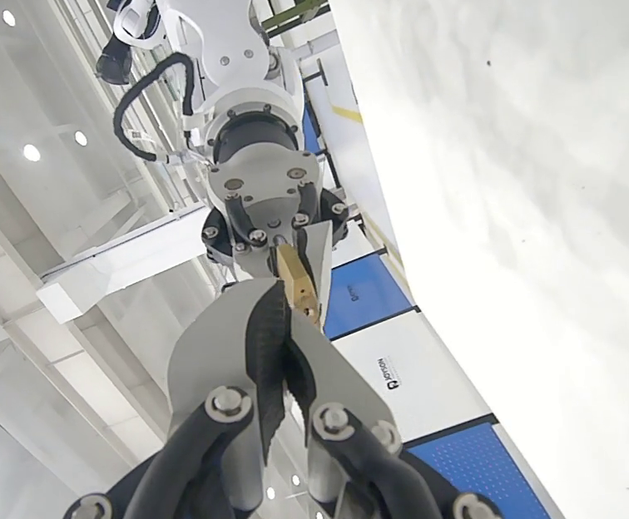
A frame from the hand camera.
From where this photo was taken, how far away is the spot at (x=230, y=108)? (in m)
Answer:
Estimated at 0.291 m.
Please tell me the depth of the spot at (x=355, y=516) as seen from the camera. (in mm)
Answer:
I'd say 75 mm.
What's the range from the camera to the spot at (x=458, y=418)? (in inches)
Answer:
I'd estimate 104.9 in.
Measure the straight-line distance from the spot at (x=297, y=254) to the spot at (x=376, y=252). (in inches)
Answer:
Estimated: 194.3 in.
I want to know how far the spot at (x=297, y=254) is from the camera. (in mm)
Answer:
193 mm, roughly.
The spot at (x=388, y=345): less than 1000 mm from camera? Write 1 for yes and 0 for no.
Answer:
0
